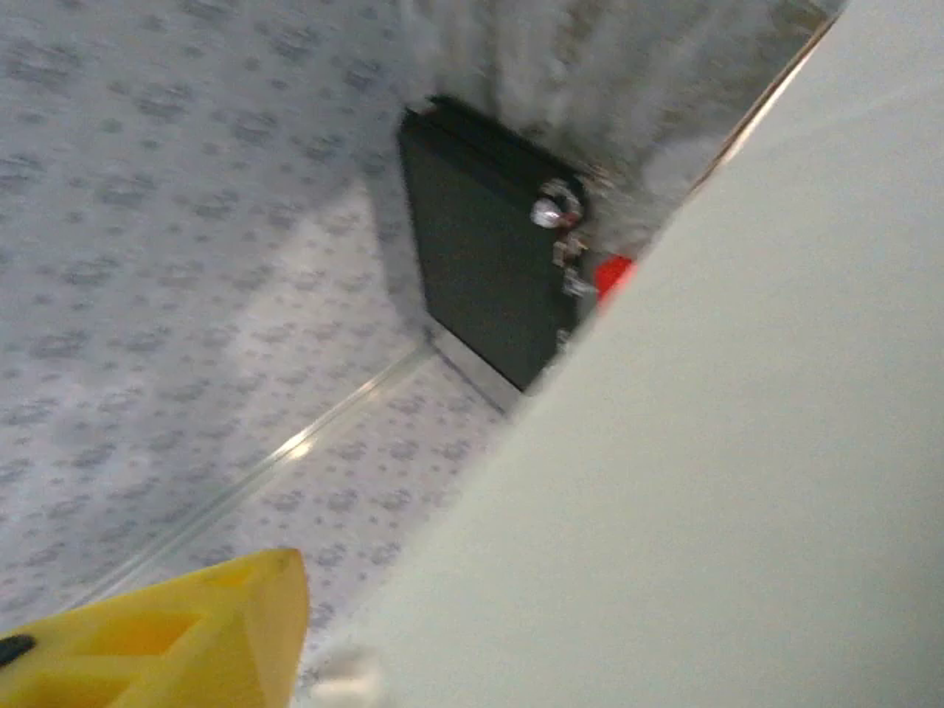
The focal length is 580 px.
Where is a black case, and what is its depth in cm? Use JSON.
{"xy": [477, 177], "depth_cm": 49.9}
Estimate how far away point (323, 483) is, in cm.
95.1
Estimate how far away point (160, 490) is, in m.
0.813
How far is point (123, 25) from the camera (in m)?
0.426
